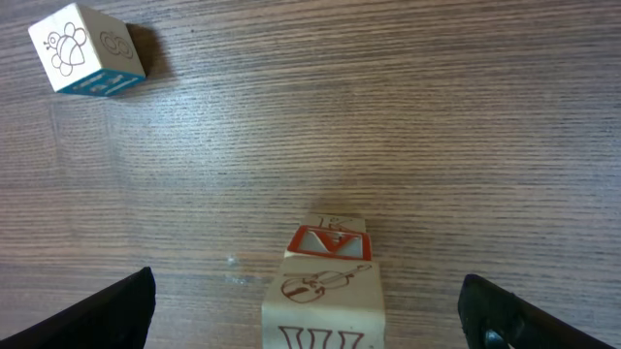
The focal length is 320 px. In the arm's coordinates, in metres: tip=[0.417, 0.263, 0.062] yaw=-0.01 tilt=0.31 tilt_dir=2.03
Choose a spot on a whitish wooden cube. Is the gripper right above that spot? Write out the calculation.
Whitish wooden cube: at (81, 38)
Spot straight below the gripper: (306, 289)
Error right in the picture ~ -0.108 m
Error up in the picture ~ 0.087 m
Picture right, in the arm's axes = (cos(yaw), sin(yaw)) = (cos(-0.01), sin(-0.01)) = (1.000, -0.010)
Picture up, in the arm's axes = (-sin(yaw), cos(yaw)) = (0.010, 1.000)
Move = error right * picture right + error up * picture up = -0.108 * (1.000, -0.010) + 0.087 * (0.010, 1.000) = (-0.107, 0.088) m
New position = tip + move = (0.417, 0.263) + (-0.107, 0.088) = (0.310, 0.351) m
Distance to move = sqrt((-0.107)**2 + 0.088**2) = 0.139 m
Lined up (within 0.02 m)? 0.139 >= 0.02, so no
